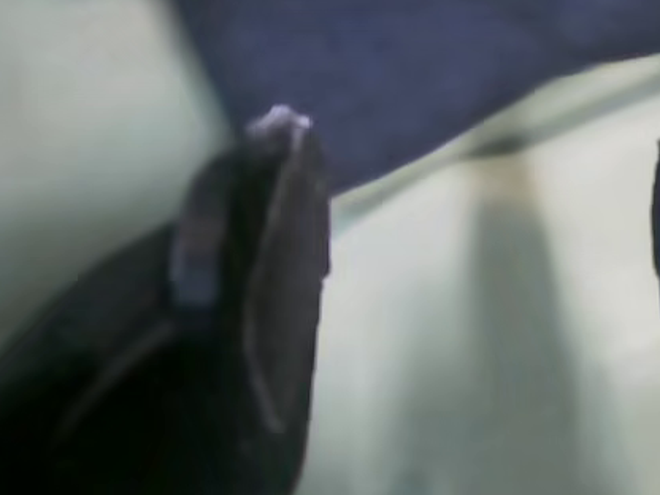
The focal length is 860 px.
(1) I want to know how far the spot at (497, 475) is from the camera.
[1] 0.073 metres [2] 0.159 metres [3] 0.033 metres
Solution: 2
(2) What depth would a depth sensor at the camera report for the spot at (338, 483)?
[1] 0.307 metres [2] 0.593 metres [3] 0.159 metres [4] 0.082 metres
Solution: 3
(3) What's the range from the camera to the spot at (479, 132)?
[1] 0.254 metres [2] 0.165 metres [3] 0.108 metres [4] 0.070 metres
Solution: 2
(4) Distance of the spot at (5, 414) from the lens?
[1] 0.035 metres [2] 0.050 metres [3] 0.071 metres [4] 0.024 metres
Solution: 3
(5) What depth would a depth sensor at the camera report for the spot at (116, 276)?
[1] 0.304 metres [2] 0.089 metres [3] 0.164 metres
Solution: 2
